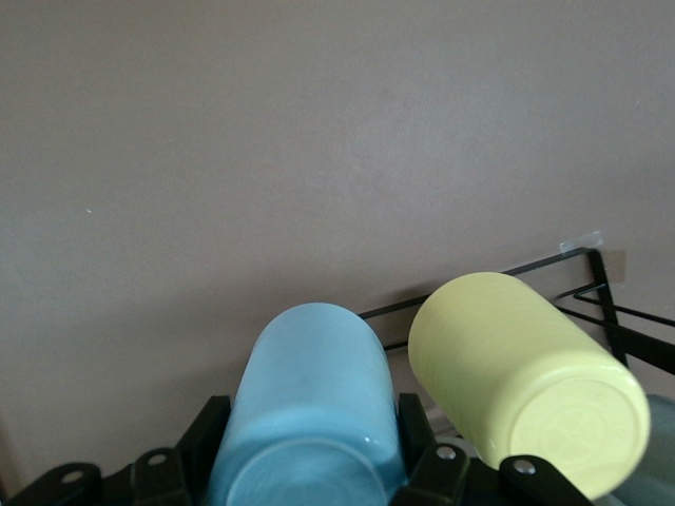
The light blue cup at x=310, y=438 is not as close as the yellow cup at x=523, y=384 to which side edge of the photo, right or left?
Right
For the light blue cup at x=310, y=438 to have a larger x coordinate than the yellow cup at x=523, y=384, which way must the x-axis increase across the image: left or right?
Left
